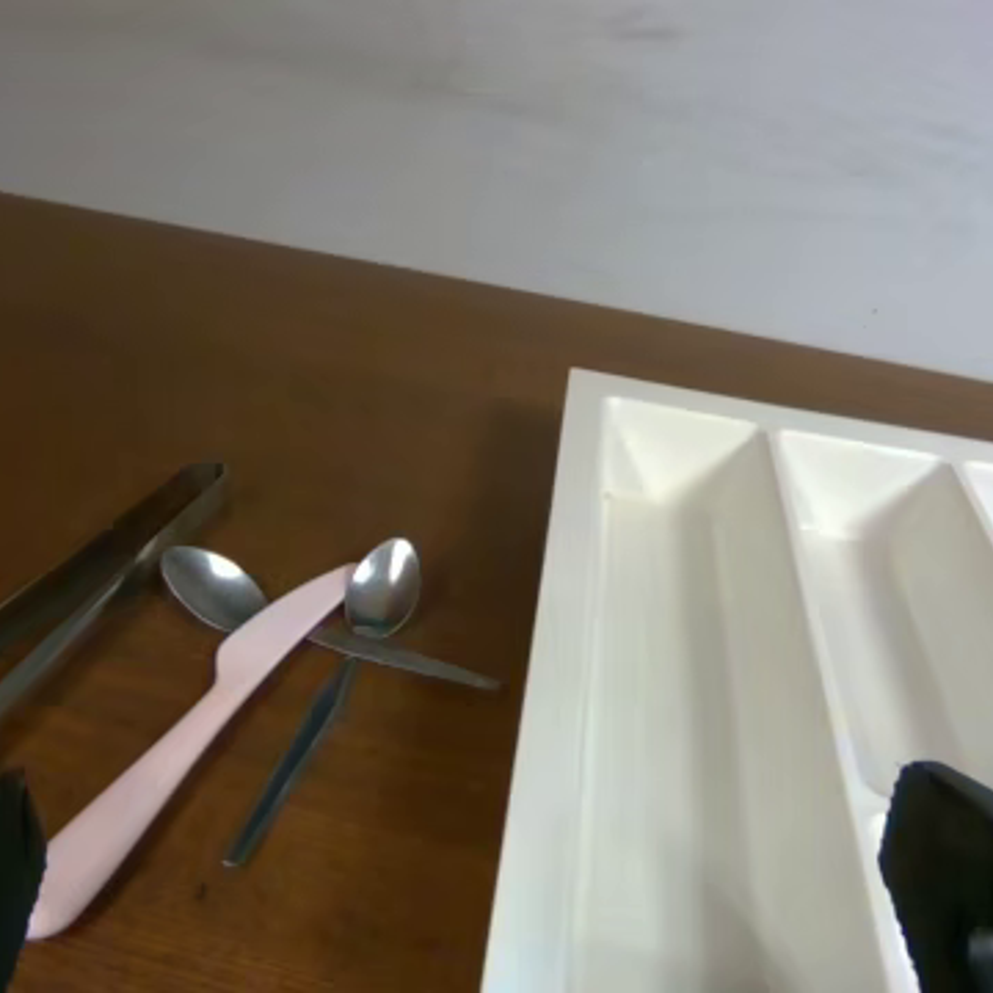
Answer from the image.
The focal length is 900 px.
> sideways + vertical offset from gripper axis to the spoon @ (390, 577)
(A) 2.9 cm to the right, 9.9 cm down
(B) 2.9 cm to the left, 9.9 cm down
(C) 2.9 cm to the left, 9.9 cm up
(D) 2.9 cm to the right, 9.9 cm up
B
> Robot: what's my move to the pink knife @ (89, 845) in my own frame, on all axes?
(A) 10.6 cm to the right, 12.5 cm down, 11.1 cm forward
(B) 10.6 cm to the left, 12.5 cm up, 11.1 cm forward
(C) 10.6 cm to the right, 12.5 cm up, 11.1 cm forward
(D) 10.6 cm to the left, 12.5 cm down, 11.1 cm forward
D
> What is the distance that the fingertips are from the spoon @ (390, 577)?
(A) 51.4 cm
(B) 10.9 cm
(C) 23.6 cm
C
